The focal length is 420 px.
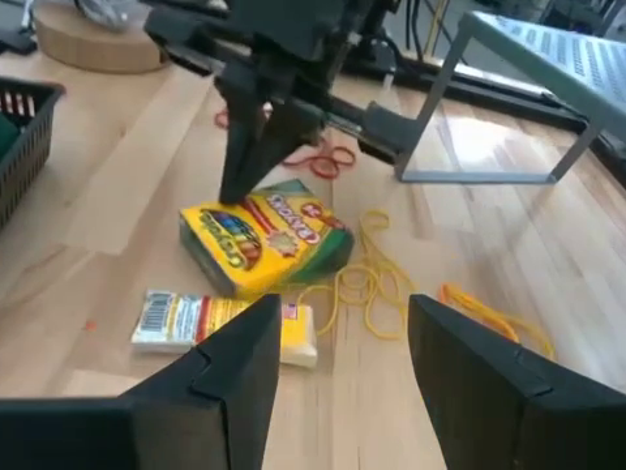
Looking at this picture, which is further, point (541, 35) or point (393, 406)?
point (541, 35)

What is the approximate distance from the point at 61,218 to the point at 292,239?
0.153 m

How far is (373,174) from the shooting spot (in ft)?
1.349

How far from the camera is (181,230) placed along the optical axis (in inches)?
11.09

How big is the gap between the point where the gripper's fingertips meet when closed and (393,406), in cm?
15.3

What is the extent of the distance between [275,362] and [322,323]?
0.175m

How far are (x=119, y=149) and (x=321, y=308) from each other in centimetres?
21.3

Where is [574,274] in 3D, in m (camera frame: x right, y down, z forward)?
(0.231, 0.035, 0.372)

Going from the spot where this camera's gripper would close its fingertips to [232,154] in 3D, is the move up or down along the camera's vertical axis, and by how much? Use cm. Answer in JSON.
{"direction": "up", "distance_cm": 7.1}

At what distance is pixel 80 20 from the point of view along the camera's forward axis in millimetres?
424

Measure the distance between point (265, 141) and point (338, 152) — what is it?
164 millimetres

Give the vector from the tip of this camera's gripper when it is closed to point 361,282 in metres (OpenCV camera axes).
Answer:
(0.024, 0.015, 0.193)

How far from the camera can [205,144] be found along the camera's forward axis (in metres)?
0.380

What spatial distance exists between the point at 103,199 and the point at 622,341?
402 mm

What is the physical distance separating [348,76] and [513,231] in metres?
0.314

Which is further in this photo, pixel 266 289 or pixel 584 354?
pixel 584 354

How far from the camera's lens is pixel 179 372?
0.213 feet

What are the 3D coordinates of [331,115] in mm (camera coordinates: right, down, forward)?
(12, -76, 272)

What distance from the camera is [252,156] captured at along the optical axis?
0.901ft

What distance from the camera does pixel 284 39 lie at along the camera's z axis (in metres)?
0.212

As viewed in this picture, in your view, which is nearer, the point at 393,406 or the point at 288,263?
the point at 393,406

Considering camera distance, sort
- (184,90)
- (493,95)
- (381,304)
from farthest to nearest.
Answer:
(493,95), (184,90), (381,304)

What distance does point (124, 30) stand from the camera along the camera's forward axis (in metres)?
0.428

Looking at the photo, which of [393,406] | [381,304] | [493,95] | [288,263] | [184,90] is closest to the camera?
[393,406]

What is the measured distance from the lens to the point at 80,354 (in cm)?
21.6

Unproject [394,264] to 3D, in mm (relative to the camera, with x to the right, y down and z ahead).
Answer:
(62, 23, 325)

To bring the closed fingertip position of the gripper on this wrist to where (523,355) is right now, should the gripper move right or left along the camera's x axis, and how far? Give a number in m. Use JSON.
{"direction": "right", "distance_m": 0.026}
